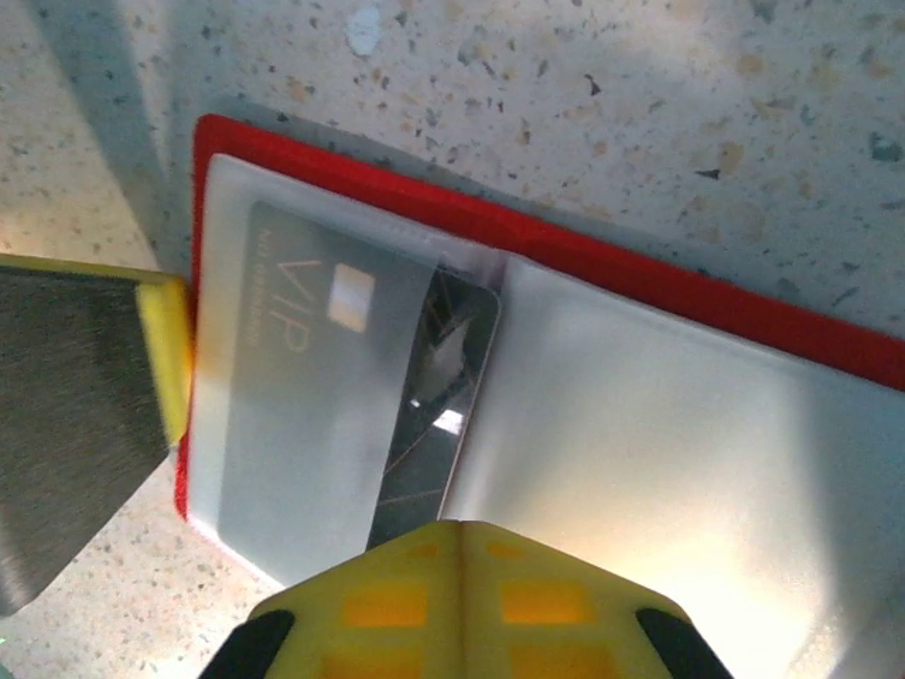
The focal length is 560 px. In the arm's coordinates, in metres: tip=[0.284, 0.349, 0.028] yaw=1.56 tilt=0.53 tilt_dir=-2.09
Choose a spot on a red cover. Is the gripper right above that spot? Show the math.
Red cover: at (868, 354)
Spot straight below the gripper: (487, 523)
Gap right in the picture ≈ 0.054 m
Gap up in the picture ≈ 0.036 m
Picture right, in the arm's axes = (cos(yaw), sin(yaw)) = (cos(1.56), sin(1.56)) = (0.011, 1.000)
Picture up, in the arm's axes = (-sin(yaw), cos(yaw)) = (-1.000, 0.011)
Move = gap right * picture right + gap up * picture up = 0.054 * (0.011, 1.000) + 0.036 * (-1.000, 0.011) = (-0.035, 0.054) m
Goal = tip + move = (0.284, 0.349) + (-0.035, 0.054) = (0.249, 0.403) m
Length of the move = sqrt((-0.035)^2 + 0.054^2) = 0.064 m
Lined up (within 0.02 m)? 0.064 >= 0.02, so no
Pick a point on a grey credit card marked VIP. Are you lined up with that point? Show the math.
Grey credit card marked VIP: at (331, 303)
Spot straight below the gripper: (487, 523)
Gap right in the picture ≈ -0.032 m
Gap up in the picture ≈ 0.039 m
Picture right, in the arm's axes = (cos(yaw), sin(yaw)) = (cos(1.56), sin(1.56)) = (0.011, 1.000)
Picture up, in the arm's axes = (-sin(yaw), cos(yaw)) = (-1.000, 0.011)
Move = gap right * picture right + gap up * picture up = -0.032 * (0.011, 1.000) + 0.039 * (-1.000, 0.011) = (-0.039, -0.032) m
Goal = tip + move = (0.284, 0.349) + (-0.039, -0.032) = (0.245, 0.317) m
Length of the move = sqrt((-0.039)^2 + (-0.032)^2) = 0.050 m
Lined up (within 0.02 m)? 0.050 >= 0.02, so no
